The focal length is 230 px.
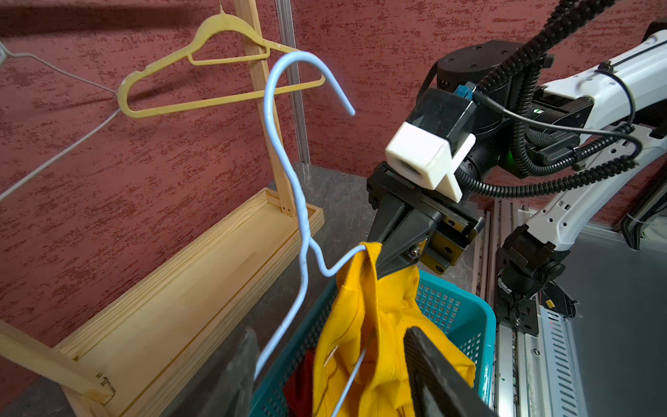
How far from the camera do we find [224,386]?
6.8cm

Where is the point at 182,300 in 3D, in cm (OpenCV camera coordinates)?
(-34.2, 20.2, 54.0)

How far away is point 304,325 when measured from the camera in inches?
14.92

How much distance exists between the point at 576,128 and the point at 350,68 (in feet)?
2.195

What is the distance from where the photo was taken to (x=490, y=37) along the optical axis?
0.557 m

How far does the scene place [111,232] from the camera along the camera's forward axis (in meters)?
0.499

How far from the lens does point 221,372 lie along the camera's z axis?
0.231 ft

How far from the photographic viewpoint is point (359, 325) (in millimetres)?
166

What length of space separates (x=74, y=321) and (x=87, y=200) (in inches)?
9.65

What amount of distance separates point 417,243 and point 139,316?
618mm

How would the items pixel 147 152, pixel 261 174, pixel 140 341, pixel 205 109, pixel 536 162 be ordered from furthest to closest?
pixel 261 174 → pixel 205 109 → pixel 147 152 → pixel 140 341 → pixel 536 162

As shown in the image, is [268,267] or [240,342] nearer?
[240,342]

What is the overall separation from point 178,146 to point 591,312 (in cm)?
96.5

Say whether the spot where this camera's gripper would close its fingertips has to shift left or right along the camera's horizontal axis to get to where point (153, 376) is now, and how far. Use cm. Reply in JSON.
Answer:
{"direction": "left", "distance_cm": 32.4}

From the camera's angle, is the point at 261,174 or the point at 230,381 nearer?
the point at 230,381

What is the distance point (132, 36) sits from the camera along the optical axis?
1.469 feet

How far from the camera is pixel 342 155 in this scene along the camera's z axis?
954 mm

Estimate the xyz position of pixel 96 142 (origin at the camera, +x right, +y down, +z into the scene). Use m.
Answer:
(-0.444, -0.113, 0.442)

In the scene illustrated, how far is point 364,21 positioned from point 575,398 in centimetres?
88.2

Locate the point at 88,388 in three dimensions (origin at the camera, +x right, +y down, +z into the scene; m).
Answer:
(-0.387, 0.270, 0.372)

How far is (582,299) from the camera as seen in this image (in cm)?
49.1

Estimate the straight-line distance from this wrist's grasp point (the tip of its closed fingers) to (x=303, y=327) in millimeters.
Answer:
313

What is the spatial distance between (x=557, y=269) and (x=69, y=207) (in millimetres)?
879

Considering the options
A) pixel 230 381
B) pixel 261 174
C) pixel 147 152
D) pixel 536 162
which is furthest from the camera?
pixel 261 174

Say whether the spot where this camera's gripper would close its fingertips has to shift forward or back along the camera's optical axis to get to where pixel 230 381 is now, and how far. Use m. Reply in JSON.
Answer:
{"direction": "back", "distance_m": 0.024}

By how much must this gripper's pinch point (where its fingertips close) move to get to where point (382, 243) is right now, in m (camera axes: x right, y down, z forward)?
(0.042, -0.023, 0.097)
